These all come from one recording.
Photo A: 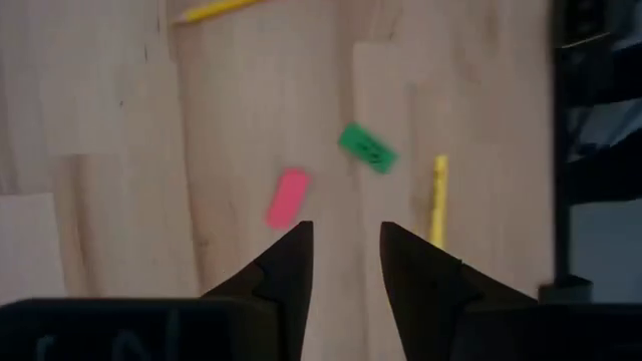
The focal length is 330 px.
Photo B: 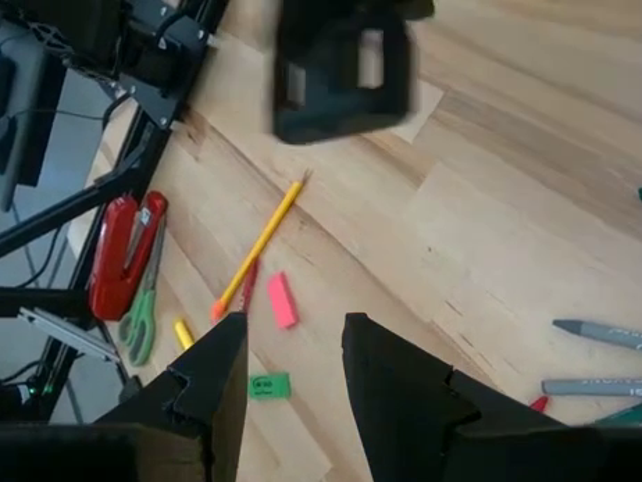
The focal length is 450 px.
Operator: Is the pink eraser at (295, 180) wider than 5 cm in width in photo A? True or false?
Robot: False.
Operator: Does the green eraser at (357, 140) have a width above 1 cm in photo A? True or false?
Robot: True.
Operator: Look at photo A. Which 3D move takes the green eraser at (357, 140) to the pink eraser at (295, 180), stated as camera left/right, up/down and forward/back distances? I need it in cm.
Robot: Left: 5.0 cm, down: 3.2 cm, back: 1.0 cm.
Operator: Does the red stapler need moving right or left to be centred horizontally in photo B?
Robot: Right.
